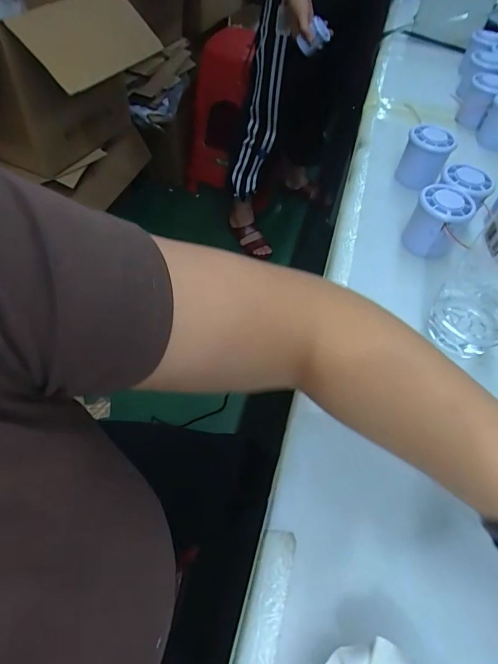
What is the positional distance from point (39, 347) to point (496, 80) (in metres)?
0.744

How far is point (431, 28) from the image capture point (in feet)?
2.697

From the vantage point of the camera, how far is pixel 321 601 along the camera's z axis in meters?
0.248

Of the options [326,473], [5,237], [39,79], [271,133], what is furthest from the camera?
[271,133]

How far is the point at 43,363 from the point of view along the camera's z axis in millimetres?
133

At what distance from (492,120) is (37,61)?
33.54 inches

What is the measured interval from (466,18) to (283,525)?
1025 millimetres

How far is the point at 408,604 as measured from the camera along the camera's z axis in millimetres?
253

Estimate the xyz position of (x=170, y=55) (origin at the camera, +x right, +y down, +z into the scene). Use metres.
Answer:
(-0.286, -1.008, 1.479)

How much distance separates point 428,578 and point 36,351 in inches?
10.75

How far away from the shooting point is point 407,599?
0.255 metres

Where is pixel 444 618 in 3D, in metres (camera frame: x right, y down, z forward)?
(0.120, 0.177, 0.250)

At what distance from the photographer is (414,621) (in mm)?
249

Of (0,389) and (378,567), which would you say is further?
(378,567)

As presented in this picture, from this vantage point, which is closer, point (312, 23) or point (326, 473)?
point (326, 473)

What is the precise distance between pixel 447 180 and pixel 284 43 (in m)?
0.914

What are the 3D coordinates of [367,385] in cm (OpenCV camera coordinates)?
(6.3, 2.9, 21.6)

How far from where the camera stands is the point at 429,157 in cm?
48.8

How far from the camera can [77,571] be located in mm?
156

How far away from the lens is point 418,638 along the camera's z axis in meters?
0.244

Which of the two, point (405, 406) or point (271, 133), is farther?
point (271, 133)

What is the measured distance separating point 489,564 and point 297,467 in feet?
0.446

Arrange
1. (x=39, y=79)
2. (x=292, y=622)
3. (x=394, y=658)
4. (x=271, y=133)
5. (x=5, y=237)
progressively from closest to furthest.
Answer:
1. (x=5, y=237)
2. (x=394, y=658)
3. (x=292, y=622)
4. (x=39, y=79)
5. (x=271, y=133)
